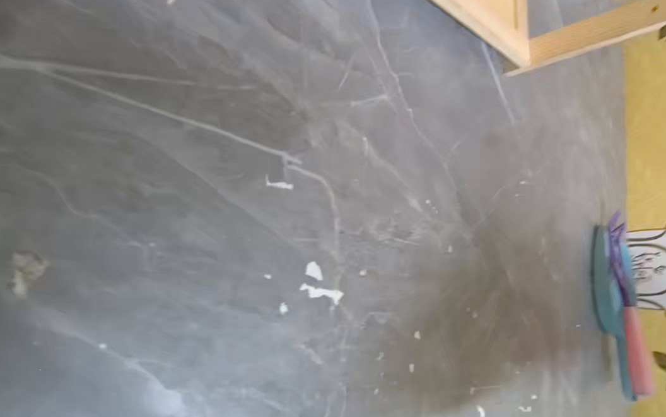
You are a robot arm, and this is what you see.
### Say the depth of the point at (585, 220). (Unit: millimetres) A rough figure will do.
453 millimetres

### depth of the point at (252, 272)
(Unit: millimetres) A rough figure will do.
184 millimetres

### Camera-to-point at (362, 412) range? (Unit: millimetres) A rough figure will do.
211 millimetres

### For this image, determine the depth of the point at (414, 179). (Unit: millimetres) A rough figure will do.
254 millimetres

